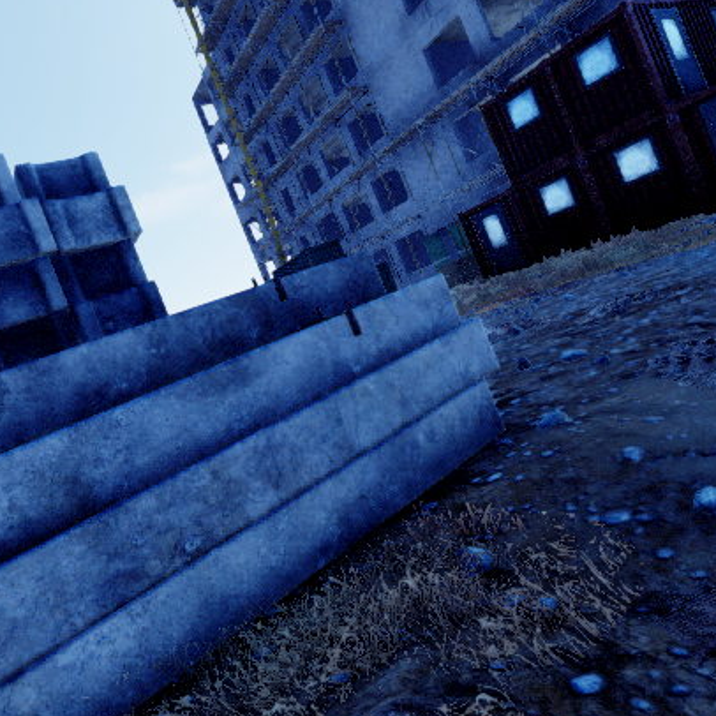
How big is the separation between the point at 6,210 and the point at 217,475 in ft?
8.17

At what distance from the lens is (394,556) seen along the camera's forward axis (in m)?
2.71

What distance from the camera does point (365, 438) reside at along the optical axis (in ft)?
10.6

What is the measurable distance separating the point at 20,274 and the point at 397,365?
8.66 feet

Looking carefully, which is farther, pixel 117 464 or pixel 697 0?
pixel 697 0

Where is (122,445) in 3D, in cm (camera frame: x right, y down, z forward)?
(-104, 37, 253)

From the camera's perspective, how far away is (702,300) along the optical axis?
524cm

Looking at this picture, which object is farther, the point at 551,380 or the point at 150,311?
the point at 551,380

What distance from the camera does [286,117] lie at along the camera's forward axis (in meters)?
41.5

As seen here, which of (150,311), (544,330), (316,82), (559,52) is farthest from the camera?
(316,82)

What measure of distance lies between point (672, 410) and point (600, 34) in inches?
524

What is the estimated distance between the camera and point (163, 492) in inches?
101

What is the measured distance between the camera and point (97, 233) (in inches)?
160

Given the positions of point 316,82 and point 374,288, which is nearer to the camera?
point 374,288

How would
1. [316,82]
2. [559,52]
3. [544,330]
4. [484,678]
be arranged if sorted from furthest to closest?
[316,82] > [559,52] > [544,330] > [484,678]

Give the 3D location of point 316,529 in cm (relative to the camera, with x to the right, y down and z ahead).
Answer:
(-21, 85, 296)

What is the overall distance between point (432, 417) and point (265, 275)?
46.9 meters

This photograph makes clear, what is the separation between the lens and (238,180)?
51928mm

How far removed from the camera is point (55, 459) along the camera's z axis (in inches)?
93.6

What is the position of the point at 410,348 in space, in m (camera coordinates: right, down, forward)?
(0.33, -0.08, 3.58)

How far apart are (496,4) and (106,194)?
28901 millimetres

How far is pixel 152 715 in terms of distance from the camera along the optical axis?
2298 millimetres

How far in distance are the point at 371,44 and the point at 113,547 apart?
32.9 meters
